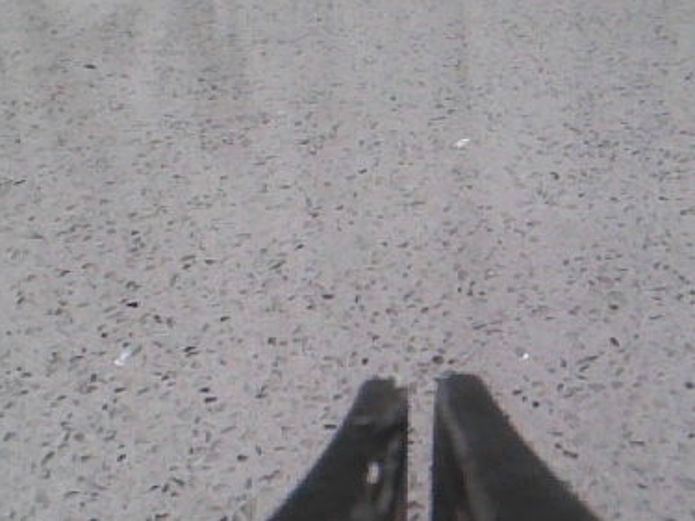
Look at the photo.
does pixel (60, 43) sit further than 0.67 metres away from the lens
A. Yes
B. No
B
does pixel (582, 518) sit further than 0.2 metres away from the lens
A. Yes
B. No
B
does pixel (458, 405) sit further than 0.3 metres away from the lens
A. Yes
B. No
B
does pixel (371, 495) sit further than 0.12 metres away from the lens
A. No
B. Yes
A
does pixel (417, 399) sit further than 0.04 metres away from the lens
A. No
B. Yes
B
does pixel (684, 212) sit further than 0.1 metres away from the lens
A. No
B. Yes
B
